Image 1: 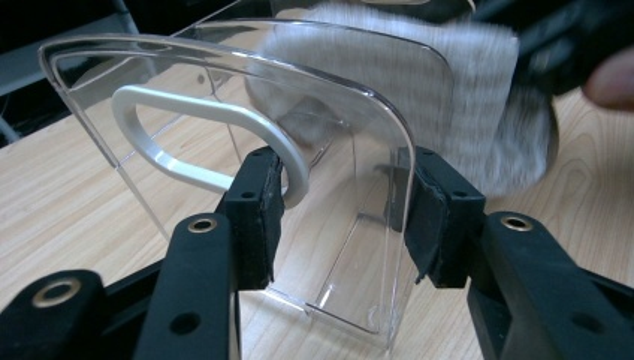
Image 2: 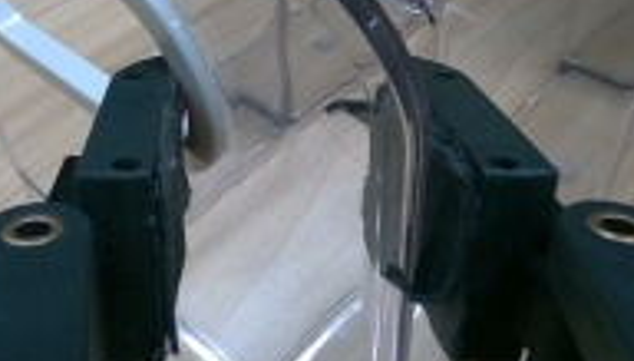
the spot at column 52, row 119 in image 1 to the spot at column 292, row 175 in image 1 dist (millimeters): 2179
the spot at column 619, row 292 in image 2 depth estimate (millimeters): 71
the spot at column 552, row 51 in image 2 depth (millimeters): 268
